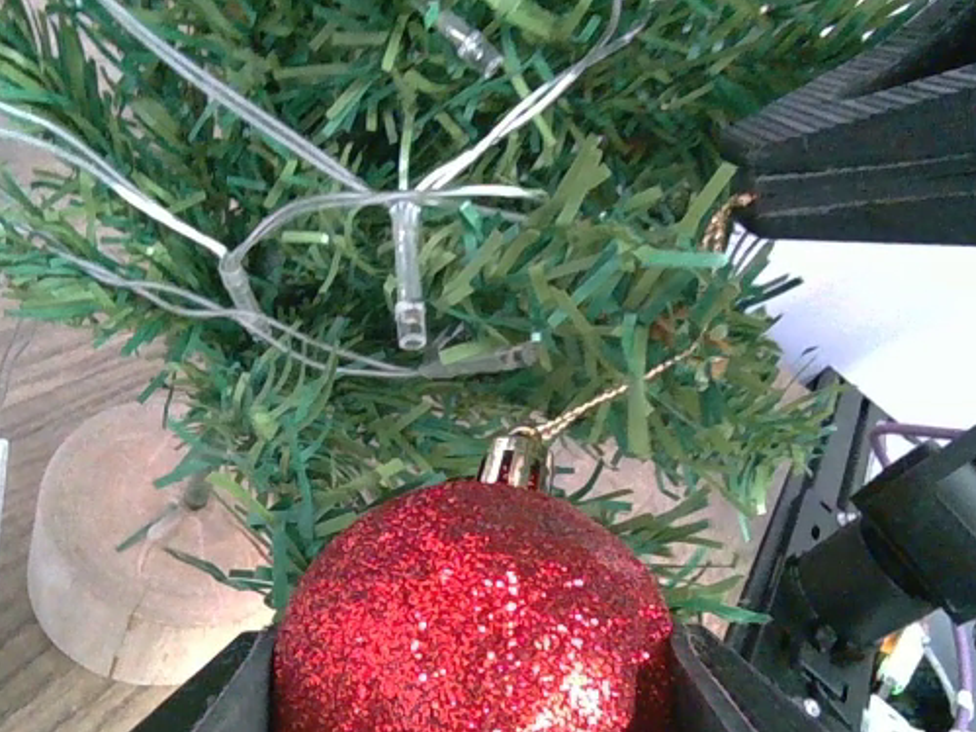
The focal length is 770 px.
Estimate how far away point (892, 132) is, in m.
0.091
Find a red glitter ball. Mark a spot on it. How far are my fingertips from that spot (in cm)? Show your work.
Where the fingertips would meet: pixel (474, 673), depth ≈ 9.5 cm
Red glitter ball: pixel (472, 652), depth ≈ 7.2 cm
Ahead = object depth − fingertip depth = 7.2 − 9.5 = -2.3 cm
Right of the fingertips ≈ 0.0 cm
Down from the fingertips ≈ -1.0 cm
Total distance = √(ahead² + right² + down²) = √((-2.3)² + 0.0² + (-1.0)²) = 2.5 cm
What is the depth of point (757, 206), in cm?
10.4
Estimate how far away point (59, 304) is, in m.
0.171
